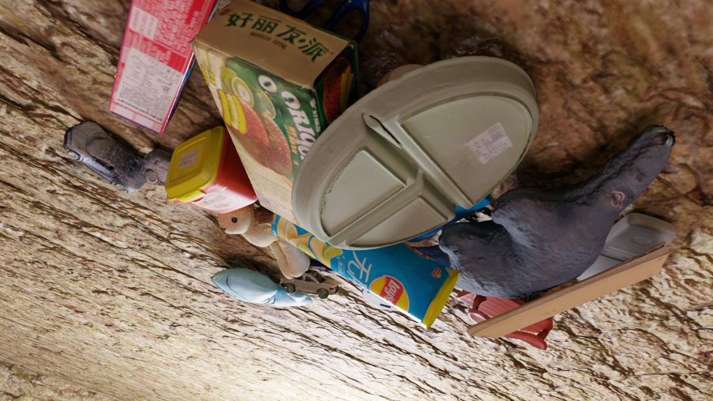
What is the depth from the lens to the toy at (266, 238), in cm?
67.3
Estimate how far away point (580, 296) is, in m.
0.572
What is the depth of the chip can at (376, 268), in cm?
57.5
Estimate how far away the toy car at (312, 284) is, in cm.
78.7
